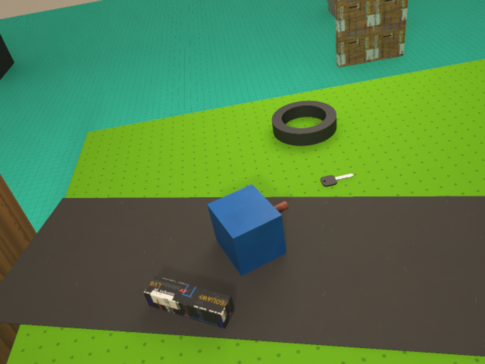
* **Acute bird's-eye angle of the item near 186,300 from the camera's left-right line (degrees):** 23
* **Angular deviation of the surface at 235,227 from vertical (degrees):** 90
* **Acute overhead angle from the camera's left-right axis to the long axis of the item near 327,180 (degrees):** 10
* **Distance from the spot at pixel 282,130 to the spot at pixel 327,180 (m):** 0.133
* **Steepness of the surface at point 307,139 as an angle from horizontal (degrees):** 90
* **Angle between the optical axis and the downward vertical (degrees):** 52
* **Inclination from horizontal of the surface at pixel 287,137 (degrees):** 90
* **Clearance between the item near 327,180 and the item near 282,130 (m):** 0.090
